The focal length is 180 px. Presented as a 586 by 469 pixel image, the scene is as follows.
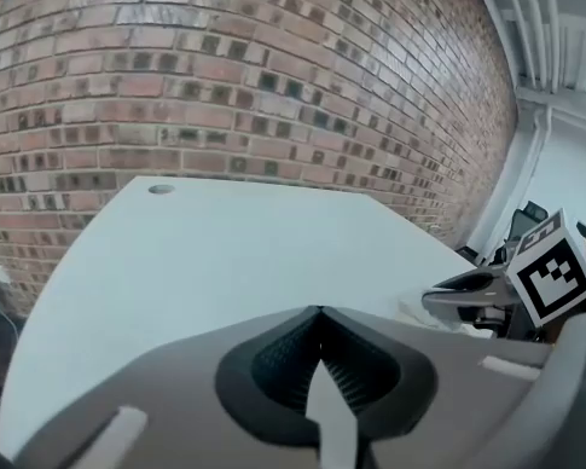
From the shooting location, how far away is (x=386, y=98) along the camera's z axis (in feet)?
1.693

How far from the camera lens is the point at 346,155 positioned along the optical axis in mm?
603

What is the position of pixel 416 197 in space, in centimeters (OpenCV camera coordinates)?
(73.1, -21.1, 92.1)

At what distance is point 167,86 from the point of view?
0.317 m

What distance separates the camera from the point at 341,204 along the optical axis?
0.533 metres

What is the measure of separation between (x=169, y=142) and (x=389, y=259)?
1.918 ft

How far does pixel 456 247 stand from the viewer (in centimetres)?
198.8

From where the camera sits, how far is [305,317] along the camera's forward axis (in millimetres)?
99

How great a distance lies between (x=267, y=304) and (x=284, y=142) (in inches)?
18.43

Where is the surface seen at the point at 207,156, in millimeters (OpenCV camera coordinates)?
(-238, -207, 454)

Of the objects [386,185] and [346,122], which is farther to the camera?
[386,185]

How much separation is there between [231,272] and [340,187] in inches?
22.42

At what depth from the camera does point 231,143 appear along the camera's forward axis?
45.7 centimetres

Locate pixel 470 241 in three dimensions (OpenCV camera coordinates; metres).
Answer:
(2.912, 0.183, 2.207)

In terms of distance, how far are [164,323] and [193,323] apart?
2.8 centimetres

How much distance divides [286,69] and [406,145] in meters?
0.620

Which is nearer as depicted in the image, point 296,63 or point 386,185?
point 296,63

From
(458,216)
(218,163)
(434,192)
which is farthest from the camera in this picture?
(458,216)

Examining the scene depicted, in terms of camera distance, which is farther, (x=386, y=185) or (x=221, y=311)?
(x=386, y=185)

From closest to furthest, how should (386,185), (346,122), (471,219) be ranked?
(346,122) < (386,185) < (471,219)

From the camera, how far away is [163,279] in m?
0.187

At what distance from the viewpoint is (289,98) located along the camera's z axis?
1.425 ft

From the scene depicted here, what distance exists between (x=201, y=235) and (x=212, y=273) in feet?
0.279
